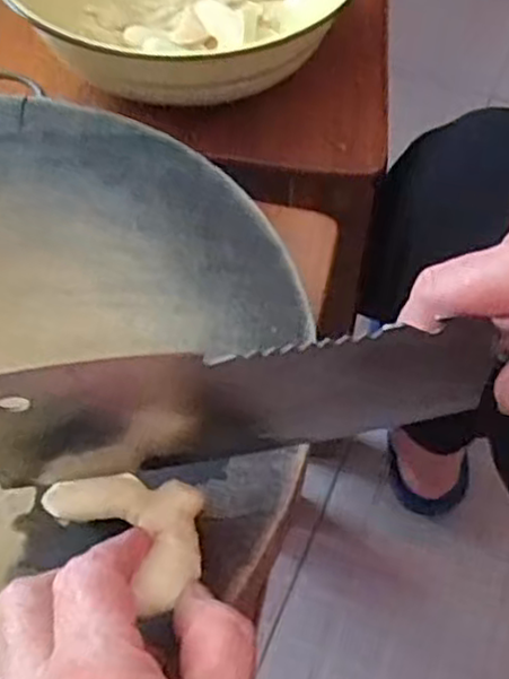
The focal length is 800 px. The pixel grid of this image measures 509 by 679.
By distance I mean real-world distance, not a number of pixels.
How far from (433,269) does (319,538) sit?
1.953 ft

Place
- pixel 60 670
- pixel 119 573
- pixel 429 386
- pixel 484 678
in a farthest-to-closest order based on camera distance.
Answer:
pixel 484 678, pixel 429 386, pixel 119 573, pixel 60 670

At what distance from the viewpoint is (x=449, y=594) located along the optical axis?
2.627 ft

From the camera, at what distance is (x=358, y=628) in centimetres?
77.7

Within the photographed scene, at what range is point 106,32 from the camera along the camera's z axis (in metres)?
0.564

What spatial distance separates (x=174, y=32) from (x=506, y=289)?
1.258 ft

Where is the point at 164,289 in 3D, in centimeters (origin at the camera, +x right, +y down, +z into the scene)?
(-4.4, -2.5, 40.1)

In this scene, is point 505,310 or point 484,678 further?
point 484,678

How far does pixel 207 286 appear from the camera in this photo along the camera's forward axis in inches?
15.80

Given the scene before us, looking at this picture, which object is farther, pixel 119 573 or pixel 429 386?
pixel 429 386

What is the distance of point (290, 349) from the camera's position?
260 mm

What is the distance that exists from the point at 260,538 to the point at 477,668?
0.535 m

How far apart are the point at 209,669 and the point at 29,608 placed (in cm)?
6.0

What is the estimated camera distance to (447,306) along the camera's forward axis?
25.6 cm

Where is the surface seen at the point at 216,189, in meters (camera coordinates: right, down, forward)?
(-0.020, -0.082, 0.433)

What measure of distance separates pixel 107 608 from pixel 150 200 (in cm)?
24.1

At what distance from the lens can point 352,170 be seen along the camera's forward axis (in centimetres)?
50.7

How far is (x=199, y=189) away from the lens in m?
0.435

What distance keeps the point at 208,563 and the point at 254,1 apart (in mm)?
436

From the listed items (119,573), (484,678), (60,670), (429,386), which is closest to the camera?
(60,670)

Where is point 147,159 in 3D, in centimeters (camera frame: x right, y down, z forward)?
(-5.9, -10.0, 44.7)

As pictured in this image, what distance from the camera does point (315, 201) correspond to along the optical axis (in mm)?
523
